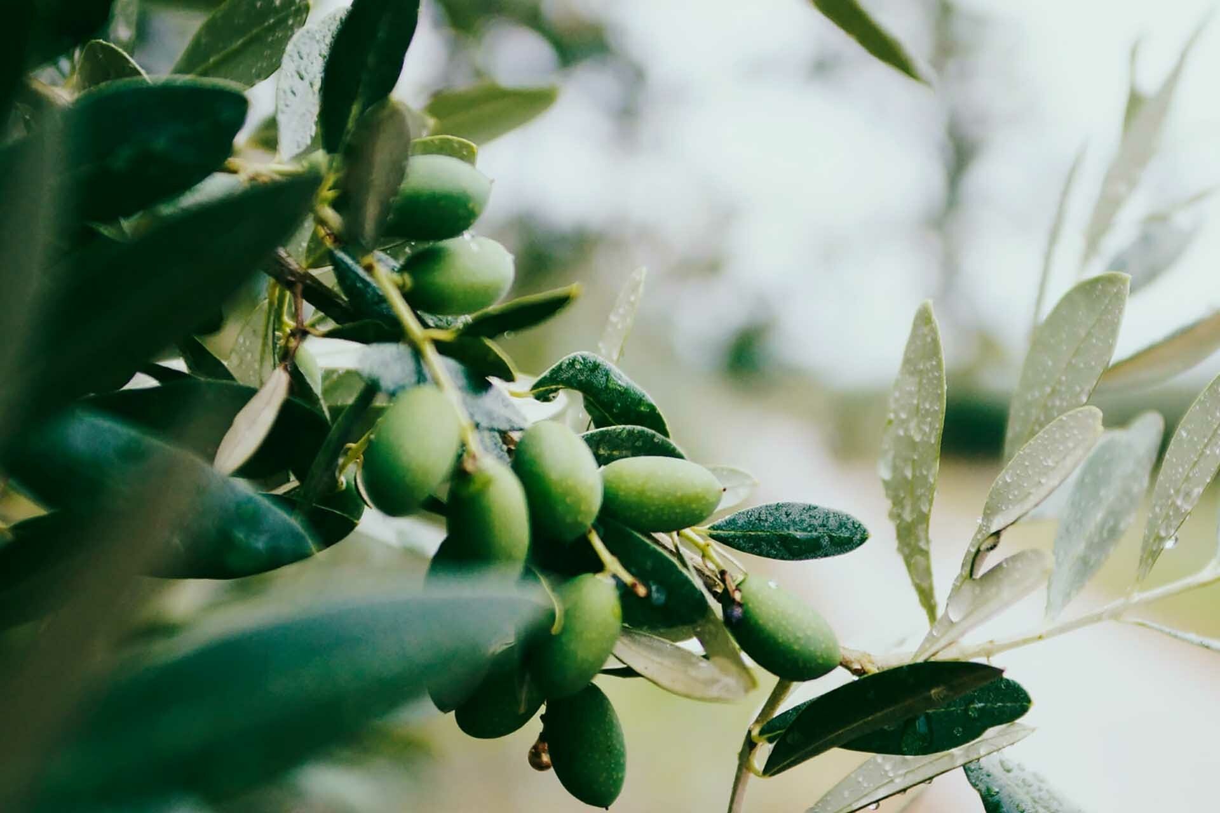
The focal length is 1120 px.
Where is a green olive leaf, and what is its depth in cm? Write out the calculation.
Position in the image: (916, 449)
Opposite edges: (924, 302), (929, 622)
Apparent span = sqrt((929 - 924)^2 + (622 - 302)^2) = 320 px
Physical span ≈ 6.4 cm
Depth = focal length * physical span / apparent span = 1120 * 6.4 / 320 = 22.4 cm
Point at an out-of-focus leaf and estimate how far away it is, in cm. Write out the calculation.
Position in the image: (272, 695)
Opposite edges: (42, 786), (535, 603)
Apparent span = sqrt((535 - 42)^2 + (786 - 603)^2) = 526 px
Physical span ≈ 4.9 cm
Depth = focal length * physical span / apparent span = 1120 * 4.9 / 526 = 10.4 cm
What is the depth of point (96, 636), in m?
0.107
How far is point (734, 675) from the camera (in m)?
0.178
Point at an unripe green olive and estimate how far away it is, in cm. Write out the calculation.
Position in the image: (579, 636)
Opposite edges: (548, 697), (607, 579)
Apparent span = sqrt((607 - 548)^2 + (697 - 579)^2) = 132 px
Physical span ≈ 1.9 cm
Depth = focal length * physical span / apparent span = 1120 * 1.9 / 132 = 16.1 cm
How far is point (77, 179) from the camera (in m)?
0.143
